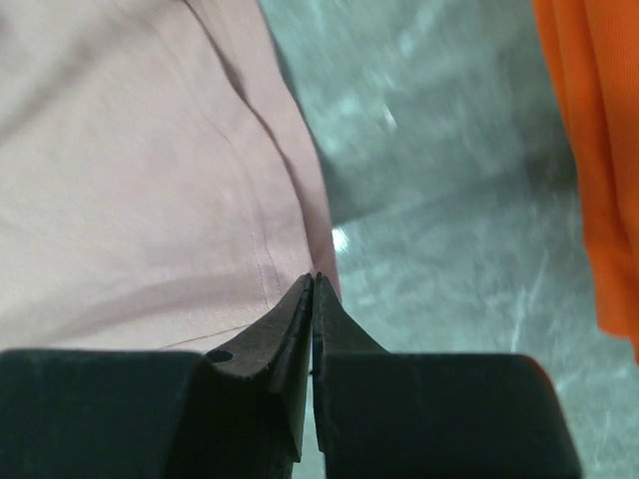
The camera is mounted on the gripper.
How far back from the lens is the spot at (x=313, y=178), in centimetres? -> roughly 19.3 centimetres
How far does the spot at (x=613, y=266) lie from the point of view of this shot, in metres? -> roughly 0.151 metres
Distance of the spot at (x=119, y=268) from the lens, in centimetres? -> roughly 23.1 centimetres
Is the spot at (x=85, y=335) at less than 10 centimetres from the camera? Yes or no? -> no
